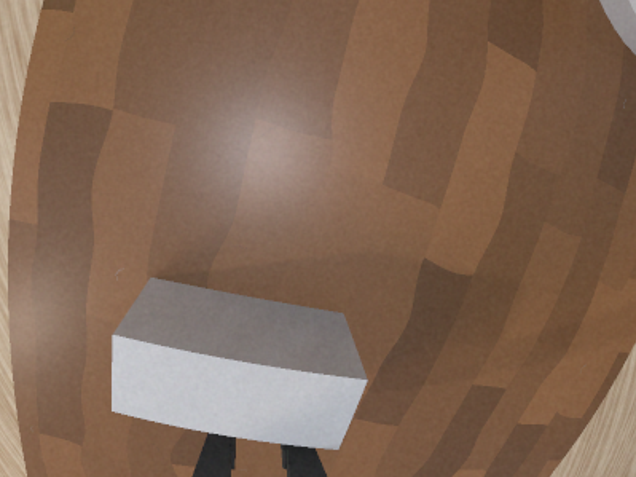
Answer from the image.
- gripper-frame up/down to the block (millimeters; use signs: + is up): +43
- wrist-cam vertical offset from the tool axis to the spot at [614, 272] (millimeters; use signs: + is up): +52
- TCP delta to the spot at [563, 55] (millimeters; count right and up and forward as positive): +120, +144, +14
- the spot at [614, 272] left/right of gripper: right
- the block range from camera (millimeters): 109
